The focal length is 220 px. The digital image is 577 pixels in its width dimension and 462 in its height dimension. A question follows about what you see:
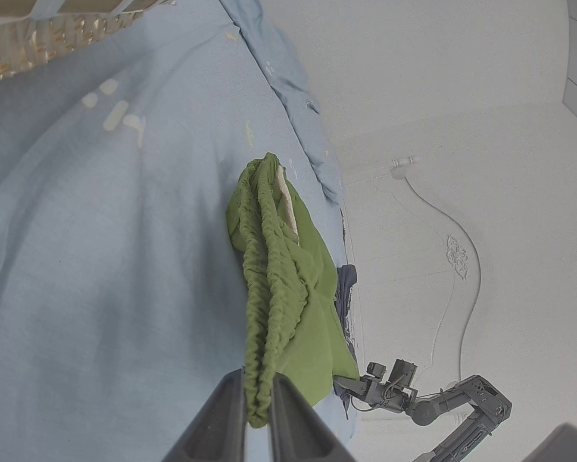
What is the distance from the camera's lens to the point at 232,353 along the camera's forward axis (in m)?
0.17

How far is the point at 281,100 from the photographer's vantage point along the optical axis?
0.58 meters

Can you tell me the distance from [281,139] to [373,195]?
100.5 centimetres

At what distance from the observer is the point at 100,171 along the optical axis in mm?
93

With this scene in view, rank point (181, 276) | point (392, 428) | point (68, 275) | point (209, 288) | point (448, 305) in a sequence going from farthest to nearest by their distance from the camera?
point (448, 305) → point (392, 428) → point (209, 288) → point (181, 276) → point (68, 275)

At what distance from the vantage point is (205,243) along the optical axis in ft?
0.55

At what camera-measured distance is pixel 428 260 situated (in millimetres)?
999

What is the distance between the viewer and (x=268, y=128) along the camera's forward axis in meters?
0.41

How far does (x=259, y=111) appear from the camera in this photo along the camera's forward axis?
0.38m

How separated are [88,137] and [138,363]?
0.409 ft

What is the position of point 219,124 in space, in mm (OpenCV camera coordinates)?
(-74, -120, 232)

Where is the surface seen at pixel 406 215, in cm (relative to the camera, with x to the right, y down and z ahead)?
(64.6, -9.7, 118.1)

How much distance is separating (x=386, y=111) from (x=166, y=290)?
2.01 meters

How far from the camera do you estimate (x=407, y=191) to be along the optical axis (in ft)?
4.13

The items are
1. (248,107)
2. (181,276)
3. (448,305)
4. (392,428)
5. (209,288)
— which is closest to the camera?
(181,276)

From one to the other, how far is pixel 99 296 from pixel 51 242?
3.4 centimetres

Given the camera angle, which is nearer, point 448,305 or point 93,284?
point 93,284

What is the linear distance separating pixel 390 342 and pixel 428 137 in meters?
1.41

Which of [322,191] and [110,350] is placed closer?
[110,350]

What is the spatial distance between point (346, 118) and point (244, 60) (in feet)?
5.03

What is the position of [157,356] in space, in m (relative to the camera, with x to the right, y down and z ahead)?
(-0.073, 0.070, 0.100)

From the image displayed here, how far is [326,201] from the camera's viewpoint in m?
0.92

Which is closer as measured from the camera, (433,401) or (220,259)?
(220,259)
